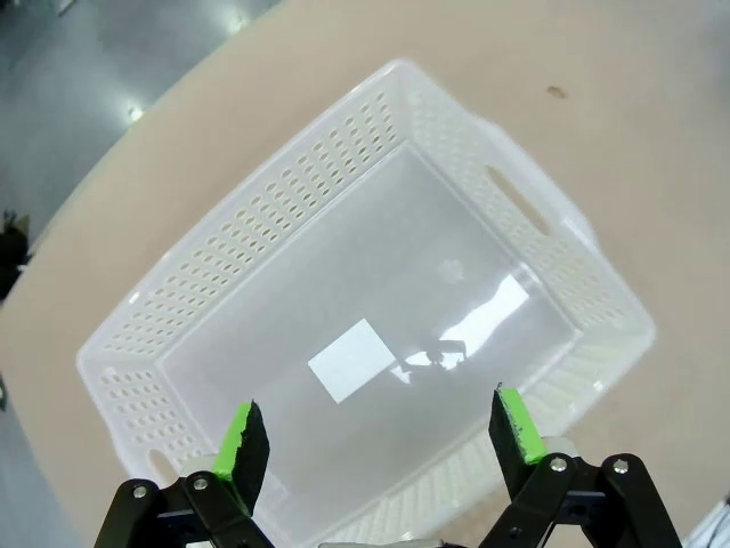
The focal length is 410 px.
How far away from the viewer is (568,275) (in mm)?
227

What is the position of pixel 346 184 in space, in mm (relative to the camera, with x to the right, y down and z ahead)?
(-13, -67, 287)

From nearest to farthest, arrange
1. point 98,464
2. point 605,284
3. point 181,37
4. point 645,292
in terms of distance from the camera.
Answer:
1. point 605,284
2. point 645,292
3. point 98,464
4. point 181,37

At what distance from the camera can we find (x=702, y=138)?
0.815 ft

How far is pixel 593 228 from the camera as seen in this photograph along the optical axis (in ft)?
0.844

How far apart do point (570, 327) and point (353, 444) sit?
0.549ft

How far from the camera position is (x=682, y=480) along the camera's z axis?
219mm

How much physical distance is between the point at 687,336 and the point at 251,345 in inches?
12.64

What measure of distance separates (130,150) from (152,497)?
1.129ft

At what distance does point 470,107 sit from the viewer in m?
0.282

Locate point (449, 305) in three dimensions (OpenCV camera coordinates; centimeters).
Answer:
(5.6, 1.7, 26.8)

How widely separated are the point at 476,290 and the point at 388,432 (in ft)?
0.364

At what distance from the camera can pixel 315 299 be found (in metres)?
0.283

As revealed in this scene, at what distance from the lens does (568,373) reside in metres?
0.227

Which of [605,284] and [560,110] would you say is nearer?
[605,284]

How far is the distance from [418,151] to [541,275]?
122 millimetres

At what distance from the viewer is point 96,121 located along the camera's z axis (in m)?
1.451

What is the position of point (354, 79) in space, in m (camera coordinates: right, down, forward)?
(-0.008, -0.158, 0.301)

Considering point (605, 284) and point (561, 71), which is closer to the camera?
point (605, 284)

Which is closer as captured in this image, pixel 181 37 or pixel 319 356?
pixel 319 356

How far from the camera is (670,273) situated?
0.243m

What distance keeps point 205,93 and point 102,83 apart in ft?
5.743

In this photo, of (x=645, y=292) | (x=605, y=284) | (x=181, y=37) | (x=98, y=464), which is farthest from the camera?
(x=181, y=37)
